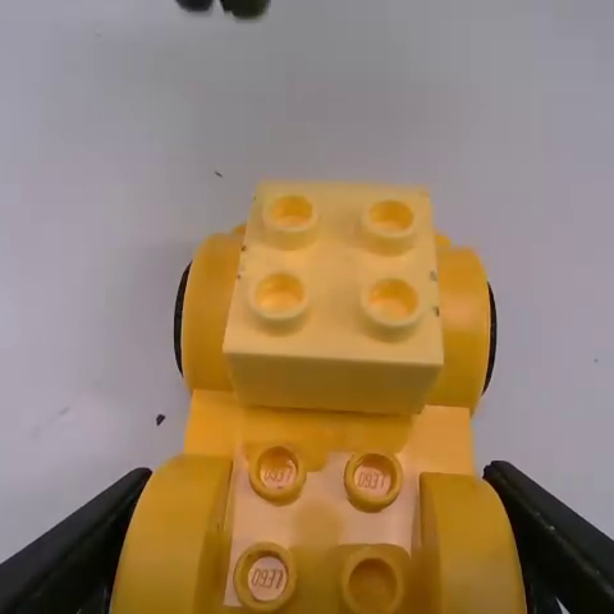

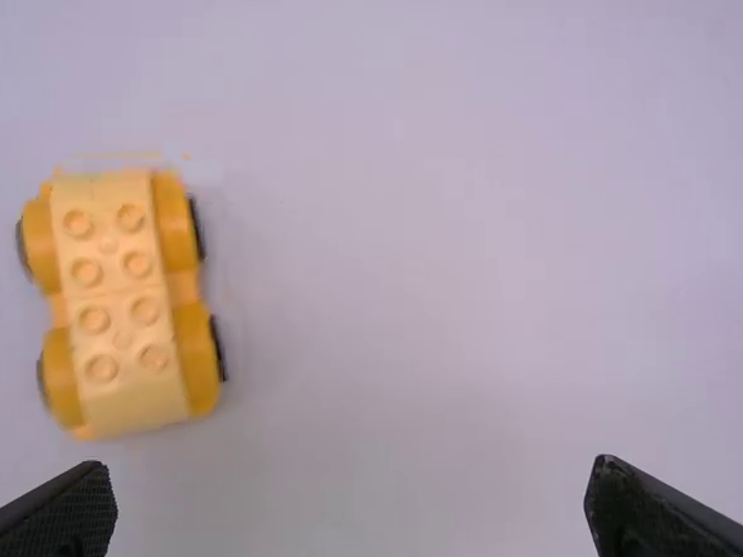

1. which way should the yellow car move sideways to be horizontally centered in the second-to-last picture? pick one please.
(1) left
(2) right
(1)
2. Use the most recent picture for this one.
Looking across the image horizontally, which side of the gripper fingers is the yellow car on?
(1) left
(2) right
(1)
